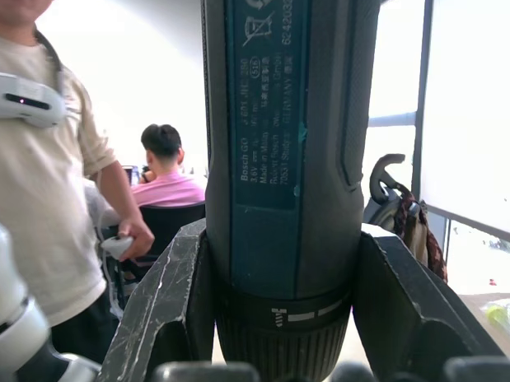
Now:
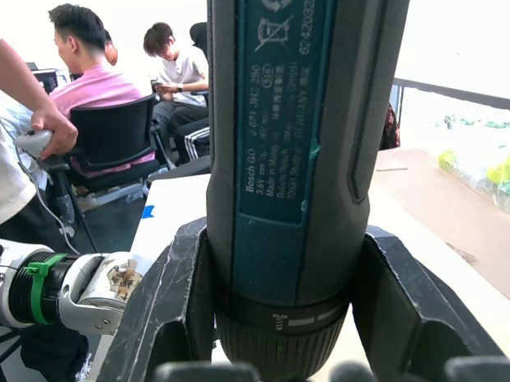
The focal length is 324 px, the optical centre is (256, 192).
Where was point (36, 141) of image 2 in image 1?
[120, 245]
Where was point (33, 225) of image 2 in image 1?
[95, 321]
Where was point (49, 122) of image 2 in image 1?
[133, 229]
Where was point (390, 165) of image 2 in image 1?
hidden
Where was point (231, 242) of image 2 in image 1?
on the gripper
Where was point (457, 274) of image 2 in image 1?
out of view
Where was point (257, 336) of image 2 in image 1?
on the gripper
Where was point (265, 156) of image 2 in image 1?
moved
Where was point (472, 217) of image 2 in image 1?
out of view
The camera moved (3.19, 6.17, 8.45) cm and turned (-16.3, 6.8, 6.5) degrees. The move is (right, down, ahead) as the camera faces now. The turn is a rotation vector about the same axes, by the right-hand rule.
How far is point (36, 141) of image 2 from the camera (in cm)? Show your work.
Same point in image 1: (120, 245)
Lens distortion: small
With the camera's turn undone = (120, 245) rotated by (16.3, -6.8, -6.5) degrees = (76, 171)
Shift in x = 76 - 36 = 40 px
Pixels from centre = 76 - 256 = -180 px
Depth = (focal length * move right - pixels from centre * move ahead) / shift = (324 * 3.19 - (-180) * 8.45) / 40 = (1033.56 - (-1521)) / 40 = 2554.56 / 40 = 63.9 cm
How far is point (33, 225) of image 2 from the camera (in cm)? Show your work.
Same point in image 1: (95, 321)
Lens distortion: small
With the camera's turn undone = (95, 321) rotated by (16.3, -6.8, -6.5) degrees = (70, 246)
Shift in x = 70 - 33 = 37 px
Pixels from centre = 70 - 256 = -186 px
Depth = (focal length * move right - pixels from centre * move ahead) / shift = (324 * 3.19 - (-186) * 8.45) / 37 = (1033.56 - (-1571.7)) / 37 = 2605.26 / 37 = 70.4 cm
